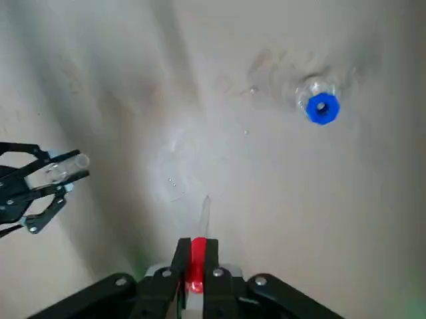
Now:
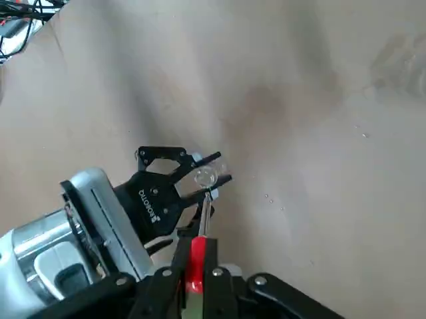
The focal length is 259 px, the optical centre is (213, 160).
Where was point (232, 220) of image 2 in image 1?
[142, 201]
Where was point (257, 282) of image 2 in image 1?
on the gripper
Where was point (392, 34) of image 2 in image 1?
[262, 47]
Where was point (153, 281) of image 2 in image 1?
on the gripper
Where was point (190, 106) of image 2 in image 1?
[95, 93]
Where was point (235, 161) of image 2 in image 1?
[141, 148]
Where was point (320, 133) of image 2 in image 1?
[210, 127]
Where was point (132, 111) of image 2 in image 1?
[39, 93]
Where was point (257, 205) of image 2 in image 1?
[162, 188]
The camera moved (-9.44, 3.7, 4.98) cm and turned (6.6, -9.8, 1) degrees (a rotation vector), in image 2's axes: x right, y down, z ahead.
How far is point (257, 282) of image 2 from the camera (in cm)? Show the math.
In image 1: it moves with the camera, so can't triangulate
Estimated depth ≈ 10.0 cm
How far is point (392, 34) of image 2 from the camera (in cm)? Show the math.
In image 1: (262, 47)
Lens distortion: small
Corrected for the turn = (262, 47) rotated by (-6.6, 9.8, -1) degrees = (305, 75)
Disparity in x = 305 − 392 = -87 px
Pixels from centre = 305 − 213 = 92 px
Depth = (focal length × move right − pixels from centre × move ahead) / disparity = (259 × (-9.44) − 92 × 4.98) / (-87) = (-2444.96 − 458.16) / (-87) = -2903.12 / (-87) = 33.4 cm
